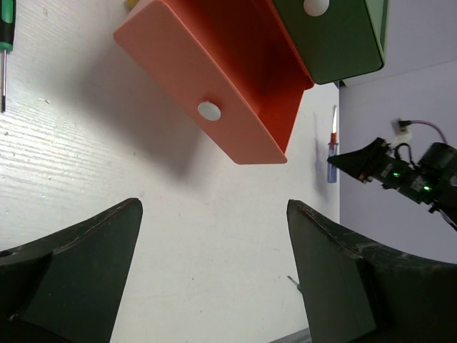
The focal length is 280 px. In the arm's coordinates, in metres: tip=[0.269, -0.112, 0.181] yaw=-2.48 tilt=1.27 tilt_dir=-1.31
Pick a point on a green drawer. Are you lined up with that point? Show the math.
Green drawer: at (340, 44)
Spot straight below the gripper: (71, 213)
Gap right in the image ≈ 0.150 m
Gap up in the image ≈ 0.167 m
Image right, in the arm's axes = (cos(yaw), sin(yaw)) = (cos(-2.48), sin(-2.48)) = (-0.789, -0.614)
Image up, in the arm's axes = (-sin(yaw), cos(yaw)) = (0.614, -0.789)
Move = gap right * image right + gap up * image up = 0.150 * (-0.789, -0.614) + 0.167 * (0.614, -0.789) = (-0.016, -0.224) m
Target = tip + move = (0.269, -0.112) + (-0.016, -0.224) = (0.253, -0.336) m
Length of the move = sqrt((-0.016)^2 + (-0.224)^2) = 0.225 m
Lined up (within 0.02 m)? 0.225 >= 0.02, so no
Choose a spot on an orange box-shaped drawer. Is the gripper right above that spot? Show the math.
Orange box-shaped drawer: at (219, 53)
Spot straight below the gripper: (71, 213)
Gap right in the image ≈ 0.102 m
Gap up in the image ≈ 0.178 m
Image right, in the arm's axes = (cos(yaw), sin(yaw)) = (cos(-2.48), sin(-2.48)) = (-0.789, -0.614)
Image up, in the arm's axes = (-sin(yaw), cos(yaw)) = (0.614, -0.789)
Move = gap right * image right + gap up * image up = 0.102 * (-0.789, -0.614) + 0.178 * (0.614, -0.789) = (0.029, -0.203) m
Target = tip + move = (0.269, -0.112) + (0.029, -0.203) = (0.298, -0.315) m
Length of the move = sqrt(0.029^2 + (-0.203)^2) = 0.205 m
Lined up (within 0.02 m)? 0.205 >= 0.02, so no
